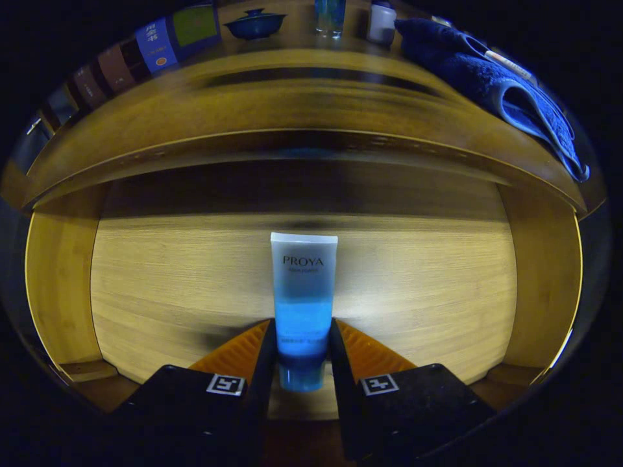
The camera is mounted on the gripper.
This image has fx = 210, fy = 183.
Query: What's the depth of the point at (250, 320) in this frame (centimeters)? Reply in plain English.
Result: The distance from the camera to the point at (250, 320) is 14.4 centimetres.
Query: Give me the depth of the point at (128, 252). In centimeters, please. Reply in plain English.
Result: The point at (128, 252) lies at roughly 14.8 centimetres from the camera.
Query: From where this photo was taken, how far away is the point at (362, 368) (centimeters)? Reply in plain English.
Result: The point at (362, 368) lies at roughly 7.7 centimetres from the camera.
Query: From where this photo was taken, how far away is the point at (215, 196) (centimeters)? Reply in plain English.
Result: The point at (215, 196) appears at a camera distance of 16.3 centimetres.
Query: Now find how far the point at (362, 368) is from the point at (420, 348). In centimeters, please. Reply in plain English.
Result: The segment joining the point at (420, 348) and the point at (362, 368) has a length of 11.0 centimetres.
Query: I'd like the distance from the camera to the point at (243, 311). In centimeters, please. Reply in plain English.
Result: From where the picture was taken, the point at (243, 311) is about 14.5 centimetres away.
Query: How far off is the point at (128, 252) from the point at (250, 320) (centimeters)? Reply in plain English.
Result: The estimated distance from the point at (128, 252) to the point at (250, 320) is 14.3 centimetres.
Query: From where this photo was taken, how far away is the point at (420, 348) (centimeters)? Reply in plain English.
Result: The scene depth at the point at (420, 348) is 14.4 centimetres.
